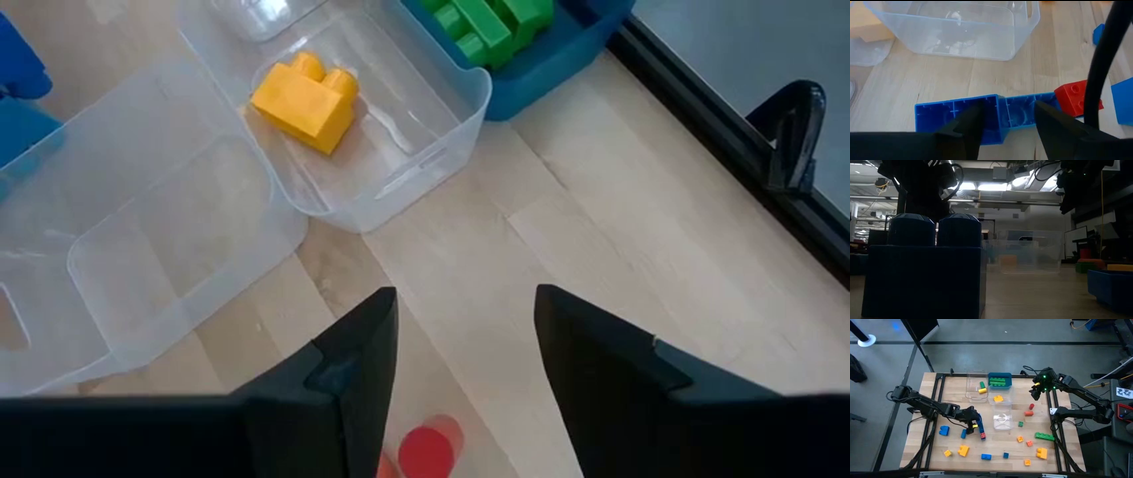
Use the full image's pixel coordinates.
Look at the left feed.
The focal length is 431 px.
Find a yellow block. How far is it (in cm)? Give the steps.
Location: (306, 102)
Edges: (266, 74), (353, 121)
Size in the image = sqrt((353 - 266)**2 + (121 - 74)**2) = 99 px
Actual size ~ 7.2 cm
Distance from the camera = focal length * actual size / size in the image = 431 * 7.2 / 99 = 31.3 cm
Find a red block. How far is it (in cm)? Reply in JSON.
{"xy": [428, 448], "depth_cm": 22.7}
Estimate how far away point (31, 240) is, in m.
0.348
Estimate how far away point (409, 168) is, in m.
0.247
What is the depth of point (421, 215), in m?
0.319
